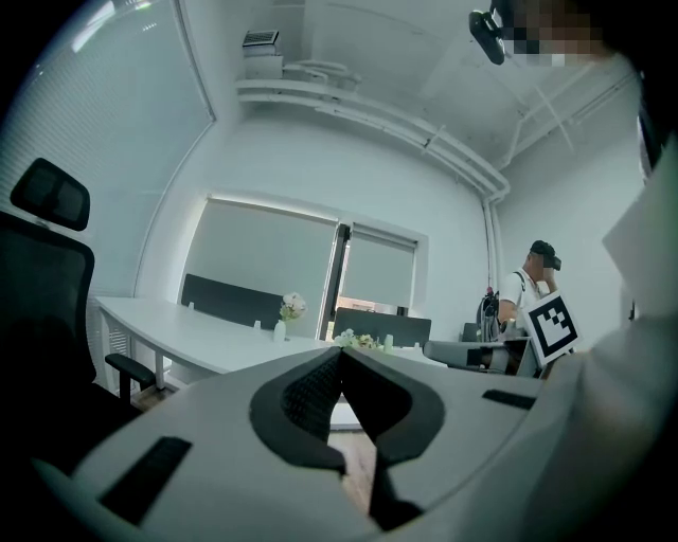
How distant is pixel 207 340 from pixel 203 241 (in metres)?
0.980

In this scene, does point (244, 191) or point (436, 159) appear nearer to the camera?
point (244, 191)

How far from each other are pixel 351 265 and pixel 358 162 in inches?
39.86

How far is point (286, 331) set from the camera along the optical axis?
3.745 ft

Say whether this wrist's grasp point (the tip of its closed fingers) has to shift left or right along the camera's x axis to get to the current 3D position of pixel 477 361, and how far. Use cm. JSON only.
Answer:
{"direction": "right", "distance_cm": 13.9}

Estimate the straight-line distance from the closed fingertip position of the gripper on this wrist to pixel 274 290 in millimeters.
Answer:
1186

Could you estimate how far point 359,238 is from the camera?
1.441 meters

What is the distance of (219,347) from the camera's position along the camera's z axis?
0.521 meters

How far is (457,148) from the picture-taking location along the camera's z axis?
1.260m

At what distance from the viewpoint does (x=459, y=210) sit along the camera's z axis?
5.190 feet

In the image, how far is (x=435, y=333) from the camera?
124.8cm

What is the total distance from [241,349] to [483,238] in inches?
102.94

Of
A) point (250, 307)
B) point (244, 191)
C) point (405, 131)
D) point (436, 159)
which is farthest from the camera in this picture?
point (436, 159)

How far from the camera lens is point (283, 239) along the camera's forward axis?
1.256 m

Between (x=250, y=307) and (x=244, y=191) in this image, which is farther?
(x=244, y=191)

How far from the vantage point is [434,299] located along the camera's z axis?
50.89 inches

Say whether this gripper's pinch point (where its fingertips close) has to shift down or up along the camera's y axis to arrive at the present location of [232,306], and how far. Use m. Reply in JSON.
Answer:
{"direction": "down", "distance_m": 0.186}

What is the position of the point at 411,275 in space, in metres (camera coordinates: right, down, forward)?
(0.715, 0.051, 1.502)

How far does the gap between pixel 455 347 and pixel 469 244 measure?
1995 millimetres

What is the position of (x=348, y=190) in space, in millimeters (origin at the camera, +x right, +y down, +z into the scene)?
(75, -696, 1289)

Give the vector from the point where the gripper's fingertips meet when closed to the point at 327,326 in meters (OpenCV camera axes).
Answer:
(-0.105, 0.424, 1.204)

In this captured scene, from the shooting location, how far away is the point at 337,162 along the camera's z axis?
4.355 ft

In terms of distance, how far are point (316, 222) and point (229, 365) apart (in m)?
1.183

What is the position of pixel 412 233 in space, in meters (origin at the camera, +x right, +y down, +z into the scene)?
(0.687, -0.350, 1.401)

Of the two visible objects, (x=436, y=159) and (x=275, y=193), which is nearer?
(x=275, y=193)

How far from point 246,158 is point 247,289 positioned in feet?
3.900

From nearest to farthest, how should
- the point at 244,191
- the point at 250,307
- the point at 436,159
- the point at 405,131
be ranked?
1. the point at 250,307
2. the point at 244,191
3. the point at 405,131
4. the point at 436,159
